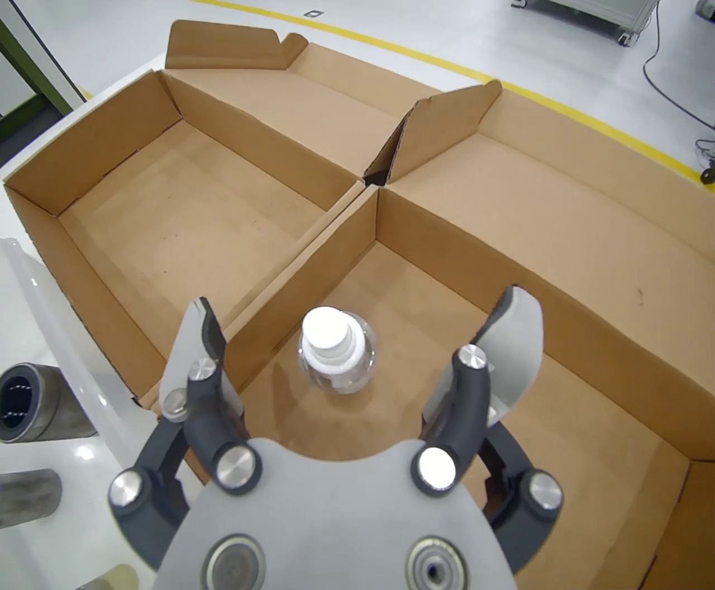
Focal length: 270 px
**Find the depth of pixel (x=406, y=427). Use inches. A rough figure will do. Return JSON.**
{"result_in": 8}

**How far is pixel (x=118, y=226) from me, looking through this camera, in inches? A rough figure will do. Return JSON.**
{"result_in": 11}

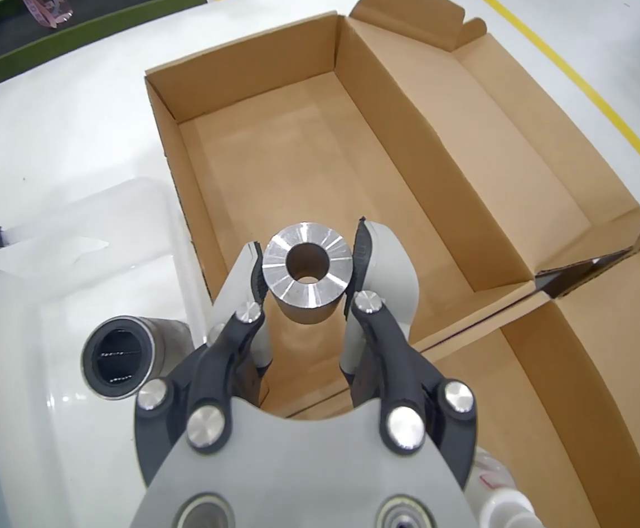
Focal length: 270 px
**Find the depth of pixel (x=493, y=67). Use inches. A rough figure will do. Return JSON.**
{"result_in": 13}

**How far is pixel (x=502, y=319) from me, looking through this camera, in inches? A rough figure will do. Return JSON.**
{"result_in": 7}

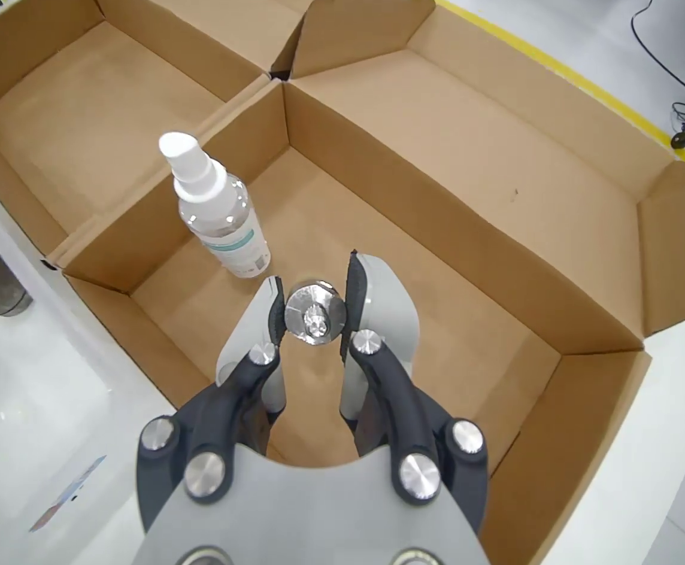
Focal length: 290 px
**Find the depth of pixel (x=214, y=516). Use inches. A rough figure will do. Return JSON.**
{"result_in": 2}

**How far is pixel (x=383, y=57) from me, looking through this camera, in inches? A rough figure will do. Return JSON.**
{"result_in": 11}

